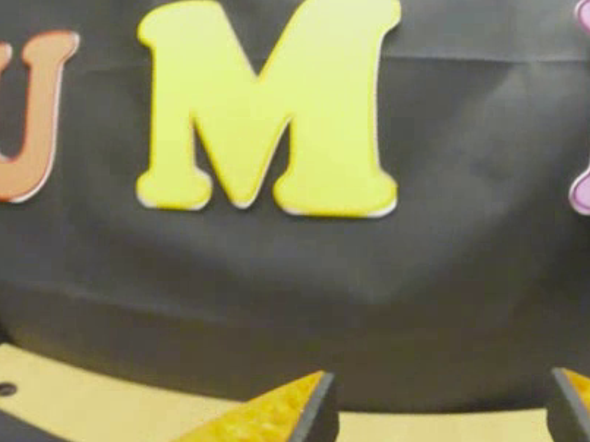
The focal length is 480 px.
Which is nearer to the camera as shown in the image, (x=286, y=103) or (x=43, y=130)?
(x=286, y=103)

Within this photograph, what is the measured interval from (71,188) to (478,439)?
2.324 feet

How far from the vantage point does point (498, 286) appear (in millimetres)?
540

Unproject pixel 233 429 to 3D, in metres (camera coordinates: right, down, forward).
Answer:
(-0.020, 0.061, 0.113)

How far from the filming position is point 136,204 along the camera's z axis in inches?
24.76

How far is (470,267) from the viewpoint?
53.7cm

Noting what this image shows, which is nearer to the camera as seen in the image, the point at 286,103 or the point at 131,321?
the point at 286,103

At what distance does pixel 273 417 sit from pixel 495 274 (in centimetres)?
48.8

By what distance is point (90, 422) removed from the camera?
635mm

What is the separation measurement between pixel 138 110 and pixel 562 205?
575 millimetres

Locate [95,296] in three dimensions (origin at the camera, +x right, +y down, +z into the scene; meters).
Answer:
(-0.322, 0.134, 0.688)

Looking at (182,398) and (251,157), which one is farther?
(182,398)

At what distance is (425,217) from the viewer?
536mm

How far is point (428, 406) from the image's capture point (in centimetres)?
62.6

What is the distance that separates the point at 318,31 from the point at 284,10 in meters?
0.06

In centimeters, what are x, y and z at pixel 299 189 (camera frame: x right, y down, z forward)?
(0.5, -4.2, 56.4)

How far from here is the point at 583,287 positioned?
0.52 m

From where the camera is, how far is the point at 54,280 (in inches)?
27.76

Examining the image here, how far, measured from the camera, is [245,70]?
0.56 meters

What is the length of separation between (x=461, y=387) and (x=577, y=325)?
19.3 cm

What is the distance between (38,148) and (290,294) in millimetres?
476
